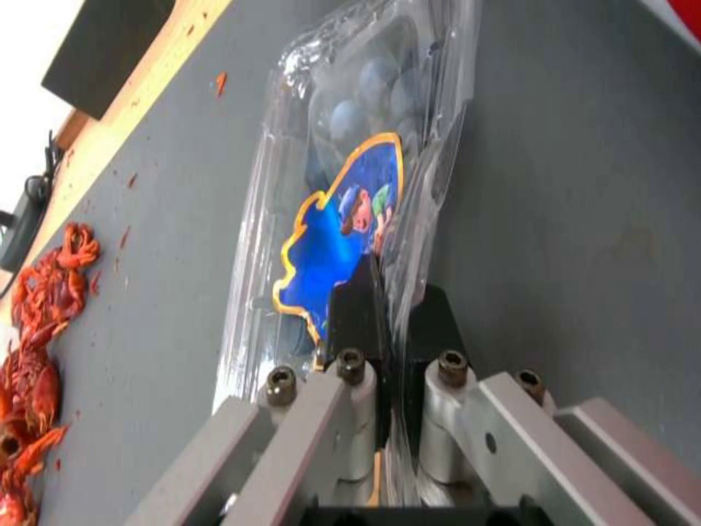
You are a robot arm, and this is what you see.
- What depth does the camera see the point at 98,159 at? Report lengths in cm. Just the number.
= 50
- Which has the lower depth value, the blue yellow-edged sticker at 328,242 or the point at 46,72?
= blue yellow-edged sticker at 328,242
- Looking at this photo, would you say the point at 654,277 is nearer to the camera than the point at 47,28? Yes or no?
= yes
- what depth is the point at 216,145 at
Report lengths in cm. Just the number.
= 28
